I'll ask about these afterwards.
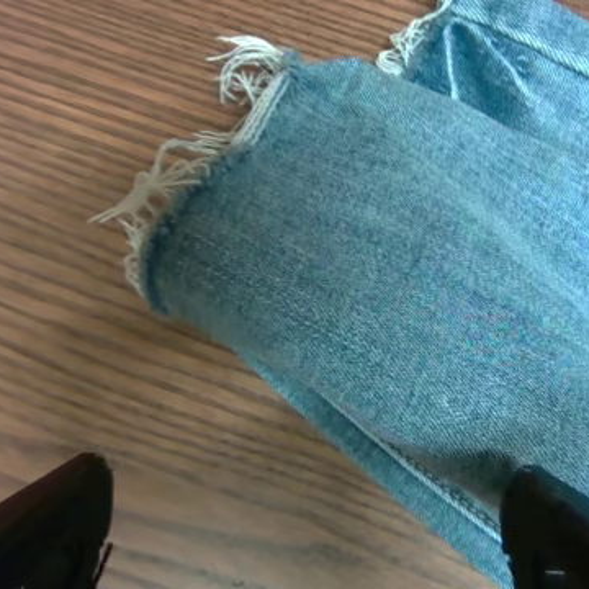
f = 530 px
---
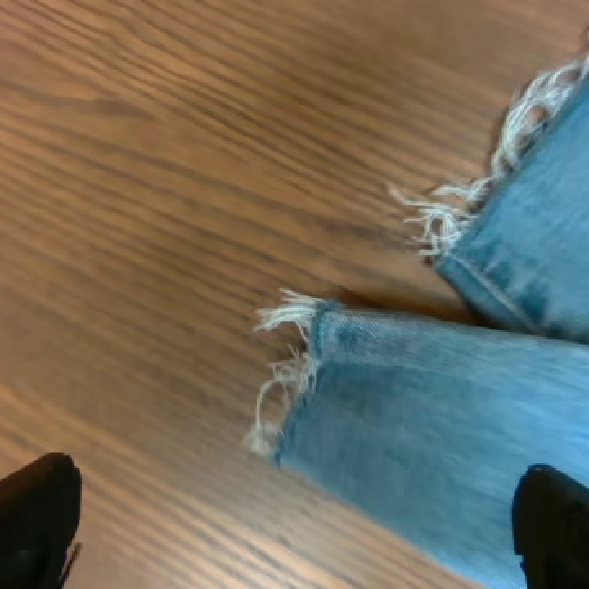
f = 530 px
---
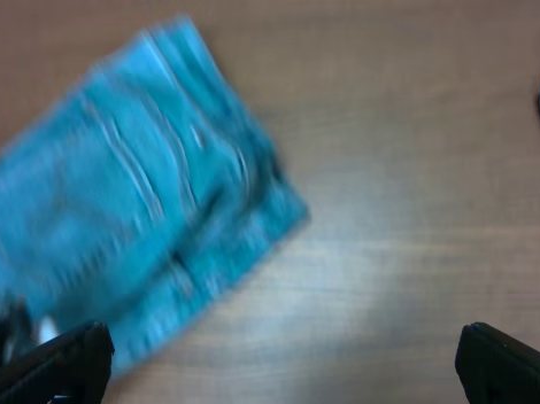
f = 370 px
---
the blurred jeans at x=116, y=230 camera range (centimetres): 29.5
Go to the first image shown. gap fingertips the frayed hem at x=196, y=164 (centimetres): 9.4
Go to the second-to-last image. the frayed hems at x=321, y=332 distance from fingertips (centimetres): 9.9
